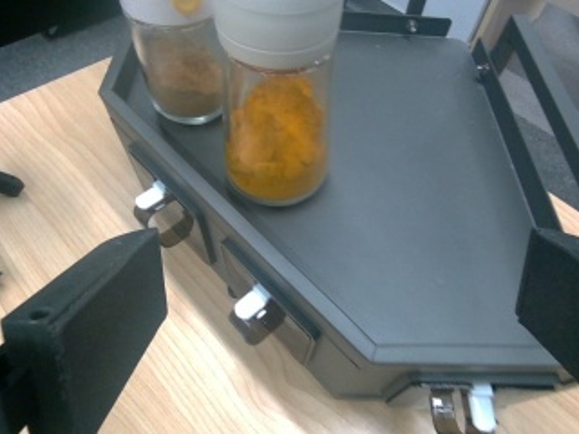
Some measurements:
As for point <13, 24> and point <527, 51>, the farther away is point <13, 24>.
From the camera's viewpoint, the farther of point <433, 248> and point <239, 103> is point <433, 248>.
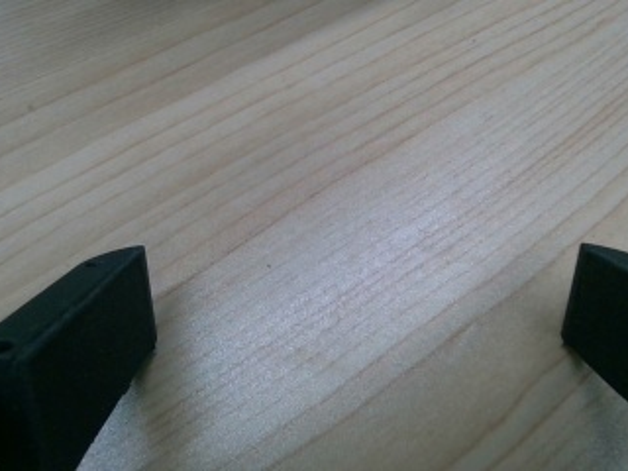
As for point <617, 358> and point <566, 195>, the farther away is point <566, 195>.
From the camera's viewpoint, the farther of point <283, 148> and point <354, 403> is point <283, 148>.
